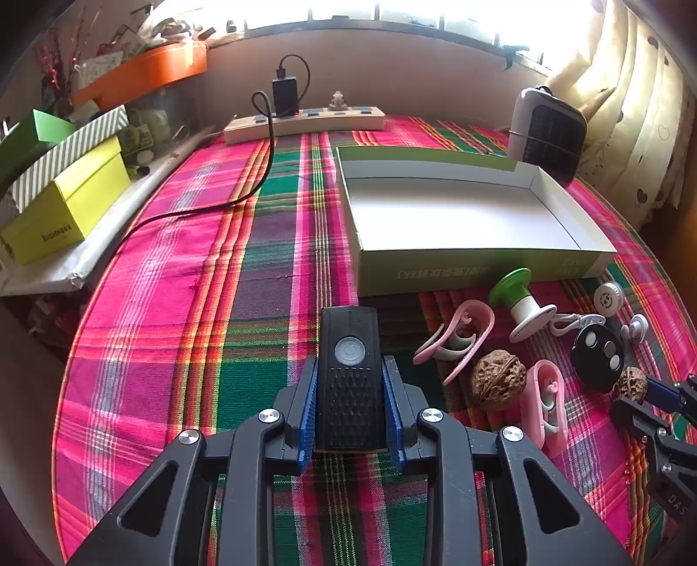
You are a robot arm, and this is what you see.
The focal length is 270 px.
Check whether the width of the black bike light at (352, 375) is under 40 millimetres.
yep
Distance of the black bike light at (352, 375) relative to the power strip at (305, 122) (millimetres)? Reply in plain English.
I get 383 millimetres.
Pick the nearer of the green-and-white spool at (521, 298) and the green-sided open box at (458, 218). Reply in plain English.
Going with the green-and-white spool.
